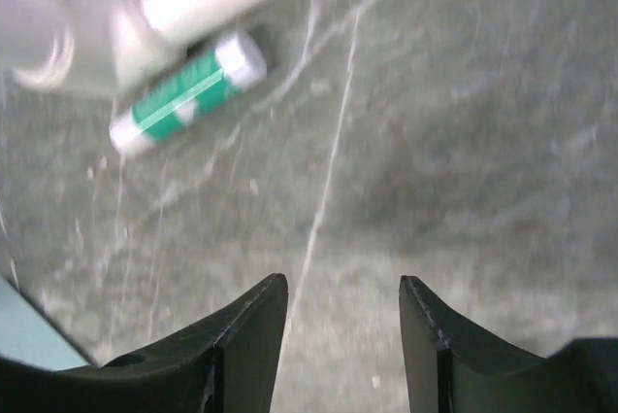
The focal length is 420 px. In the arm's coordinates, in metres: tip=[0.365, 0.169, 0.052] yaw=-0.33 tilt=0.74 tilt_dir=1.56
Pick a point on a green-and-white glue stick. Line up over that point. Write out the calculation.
Green-and-white glue stick: at (230, 68)
Spot straight below the gripper: (373, 256)
Error right in the picture: about -0.053 m
Error up in the picture: about 0.079 m
Picture right, in the arm's axes = (cos(yaw), sin(yaw)) = (cos(-0.33), sin(-0.33)) = (0.946, -0.324)
Picture up, in the arm's axes = (-sin(yaw), cos(yaw)) = (0.324, 0.946)
Move = error right * picture right + error up * picture up = -0.053 * (0.946, -0.324) + 0.079 * (0.324, 0.946) = (-0.025, 0.092) m
Goal = tip + move = (0.365, 0.169) + (-0.025, 0.092) = (0.340, 0.261) m
Distance to move = sqrt((-0.025)^2 + 0.092^2) = 0.095 m
Already lined up (within 0.02 m)? 0.095 >= 0.02, so no
